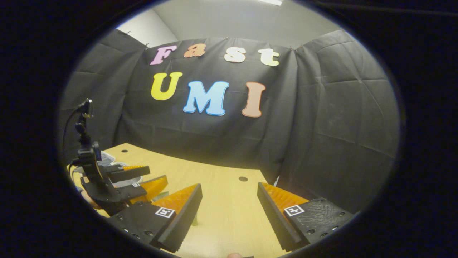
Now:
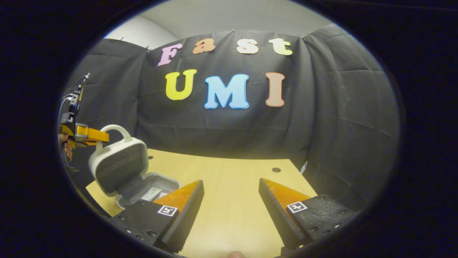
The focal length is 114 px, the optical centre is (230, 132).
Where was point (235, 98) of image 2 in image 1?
[212, 104]
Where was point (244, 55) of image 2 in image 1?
[230, 63]
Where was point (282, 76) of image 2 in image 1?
[263, 87]
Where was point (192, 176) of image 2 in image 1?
[157, 174]
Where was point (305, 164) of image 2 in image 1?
[277, 177]
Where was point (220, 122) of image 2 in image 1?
[194, 126]
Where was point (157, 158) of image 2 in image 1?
[132, 153]
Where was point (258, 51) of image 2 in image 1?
[244, 60]
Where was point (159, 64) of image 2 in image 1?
[151, 63]
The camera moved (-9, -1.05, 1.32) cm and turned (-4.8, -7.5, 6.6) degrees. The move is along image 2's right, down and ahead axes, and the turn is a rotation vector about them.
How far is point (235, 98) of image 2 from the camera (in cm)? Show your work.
Match in image 1: (212, 104)
Lens distortion: too large to triangulate
Estimated depth ≈ 79.2 cm
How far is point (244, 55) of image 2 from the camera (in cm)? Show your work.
Match in image 1: (230, 63)
Lens distortion: too large to triangulate
Estimated depth ≈ 72.3 cm
